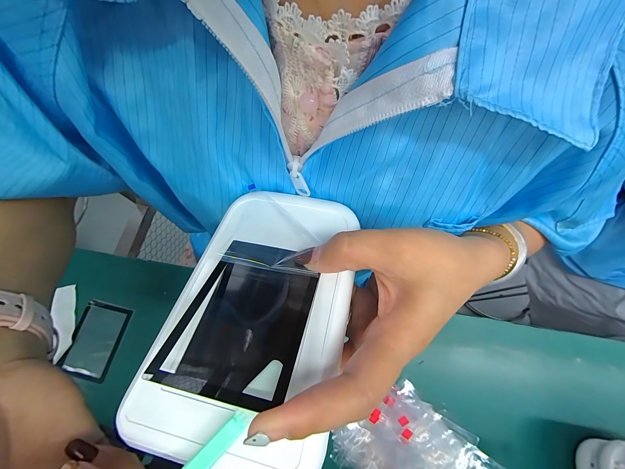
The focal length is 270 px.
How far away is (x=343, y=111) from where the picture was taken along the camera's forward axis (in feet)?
0.423

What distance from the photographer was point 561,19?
0.330 ft

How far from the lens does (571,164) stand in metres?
0.148

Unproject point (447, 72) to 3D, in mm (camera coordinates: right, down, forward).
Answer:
(52, -62, 102)

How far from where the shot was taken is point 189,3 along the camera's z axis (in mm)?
99

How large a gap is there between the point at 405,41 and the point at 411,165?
6.6 centimetres

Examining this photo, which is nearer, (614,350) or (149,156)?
(149,156)

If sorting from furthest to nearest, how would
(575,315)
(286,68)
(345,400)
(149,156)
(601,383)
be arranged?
1. (575,315)
2. (601,383)
3. (149,156)
4. (286,68)
5. (345,400)

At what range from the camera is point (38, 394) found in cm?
11.7

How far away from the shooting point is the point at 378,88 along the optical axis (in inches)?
4.49

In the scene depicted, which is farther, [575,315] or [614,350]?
[575,315]

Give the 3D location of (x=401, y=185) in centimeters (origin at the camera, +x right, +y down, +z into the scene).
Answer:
(5.4, -3.0, 16.2)

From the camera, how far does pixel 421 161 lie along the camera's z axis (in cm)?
15.2

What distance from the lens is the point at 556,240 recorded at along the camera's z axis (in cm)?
24.4

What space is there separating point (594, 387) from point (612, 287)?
37.0 centimetres

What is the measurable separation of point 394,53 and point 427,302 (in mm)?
111

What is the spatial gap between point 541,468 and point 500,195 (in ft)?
1.084

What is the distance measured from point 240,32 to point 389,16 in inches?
2.39

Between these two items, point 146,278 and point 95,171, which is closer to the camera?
point 95,171

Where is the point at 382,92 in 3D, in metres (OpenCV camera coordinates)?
(0.030, -0.060, 0.114)

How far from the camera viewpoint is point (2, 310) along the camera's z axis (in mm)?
138

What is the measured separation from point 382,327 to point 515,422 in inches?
12.78

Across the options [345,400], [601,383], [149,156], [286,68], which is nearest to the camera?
[345,400]
